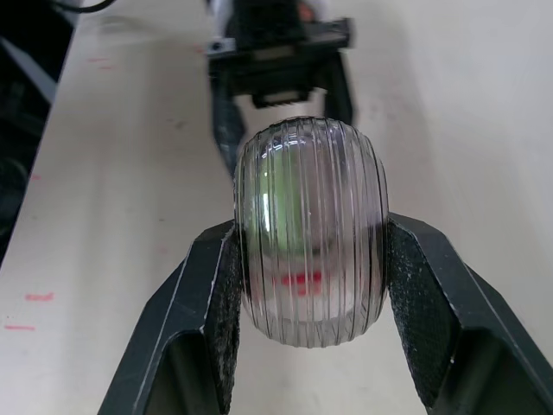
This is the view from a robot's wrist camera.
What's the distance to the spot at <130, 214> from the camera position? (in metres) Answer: approximately 0.240 metres
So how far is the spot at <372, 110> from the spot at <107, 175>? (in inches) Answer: approximately 8.0 inches
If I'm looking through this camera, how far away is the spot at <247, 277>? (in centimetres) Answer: approximately 9.4 centimetres
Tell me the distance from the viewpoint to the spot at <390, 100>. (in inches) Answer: approximately 9.5 inches
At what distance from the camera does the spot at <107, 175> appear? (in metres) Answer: approximately 0.255 metres
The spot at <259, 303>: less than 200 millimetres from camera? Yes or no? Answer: yes
